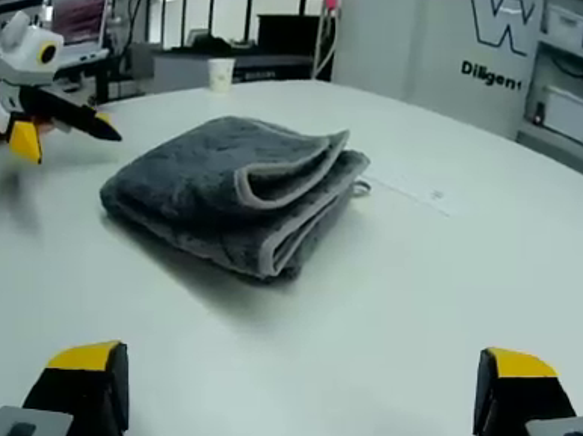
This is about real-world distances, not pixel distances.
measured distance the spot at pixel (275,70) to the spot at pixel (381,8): 1.1 m
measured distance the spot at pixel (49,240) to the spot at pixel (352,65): 2.8 m
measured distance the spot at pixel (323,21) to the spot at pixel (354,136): 2.4 m
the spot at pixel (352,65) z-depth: 2.5 m
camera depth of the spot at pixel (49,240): 0.2 m
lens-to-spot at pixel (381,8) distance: 2.1 m
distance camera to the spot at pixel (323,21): 2.4 m
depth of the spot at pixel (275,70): 2.5 m
